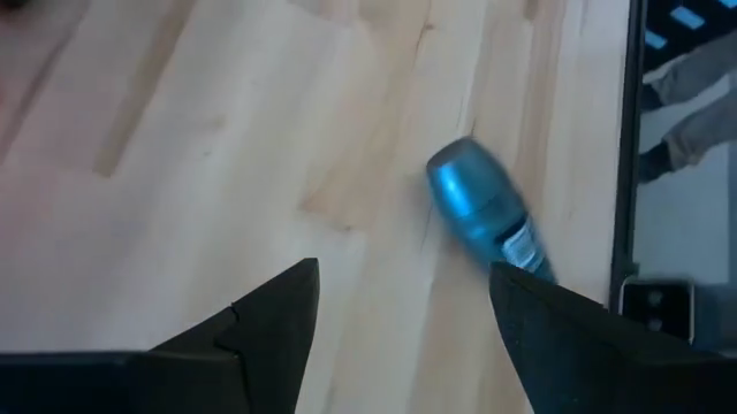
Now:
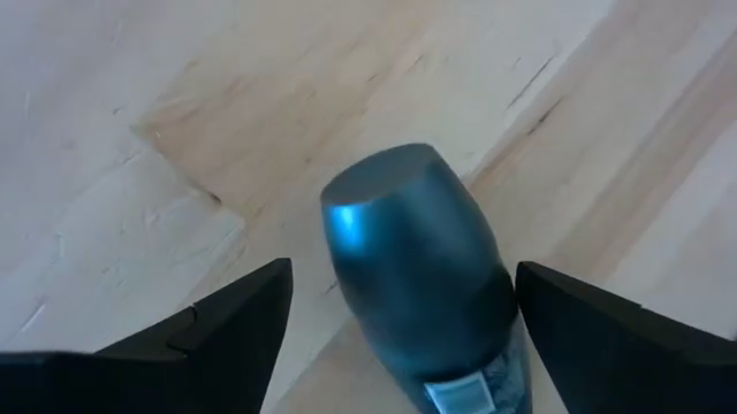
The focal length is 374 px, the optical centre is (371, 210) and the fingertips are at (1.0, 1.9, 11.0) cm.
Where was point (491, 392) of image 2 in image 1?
[528, 240]
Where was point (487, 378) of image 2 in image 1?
[529, 230]
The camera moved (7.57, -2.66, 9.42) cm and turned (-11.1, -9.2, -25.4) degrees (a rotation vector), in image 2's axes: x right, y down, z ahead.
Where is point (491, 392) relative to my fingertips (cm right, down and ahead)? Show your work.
In image 1: (528, 240)
Lens distortion: small
Without the rotation = (528, 240) rotated by (11.1, 9.2, 25.4) degrees = (585, 252)
Disparity in y = 252 - 392 = -140 px
Pixels from centre = 252 - 210 = 42 px
Depth = (focal length × move down - pixels from centre × move ahead) / disparity = (374 × (-2.66) - 42 × 9.42) / (-140) = (-994.84 - 395.64) / (-140) = -1390.48 / (-140) = 9.9 cm
Right of the camera = (x - centre x) × depth / focal length = (491 - 371) × 9.9 / 374 = 3.2 cm
Down from the camera = (y - centre y) × depth / focal length = (392 - 210) × 9.9 / 374 = 4.8 cm
Offset = (right, down, depth) - fingertips = (3.2, 4.8, 9.9) - (1.0, 1.9, 11.0) = (2.2, 2.9, -1.1) cm
Between the fingers? no
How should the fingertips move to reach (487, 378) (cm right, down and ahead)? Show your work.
In image 1: (529, 230)
Lens distortion: small
Without the rotation = (529, 230) rotated by (11.1, 9.2, 25.4) degrees = (591, 243)
Disparity in y = 243 - 378 = -135 px
Pixels from centre = 243 - 210 = 33 px
Depth = (focal length × move down - pixels from centre × move ahead) / disparity = (374 × (-2.66) - 33 × 9.42) / (-135) = (-994.84 - 310.86) / (-135) = -1305.7 / (-135) = 9.7 cm
Right of the camera = (x - centre x) × depth / focal length = (487 - 371) × 9.7 / 374 = 3.0 cm
Down from the camera = (y - centre y) × depth / focal length = (378 - 210) × 9.7 / 374 = 4.4 cm
Offset = (right, down, depth) - fingertips = (3.0, 4.4, 9.7) - (1.0, 1.9, 11.0) = (2.0, 2.5, -1.3) cm
Between the fingers? no
